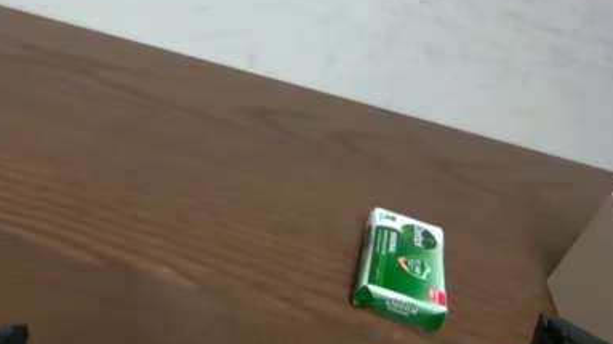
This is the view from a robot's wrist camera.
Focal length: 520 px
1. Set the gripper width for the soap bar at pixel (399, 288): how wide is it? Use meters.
Maybe 0.056 m.
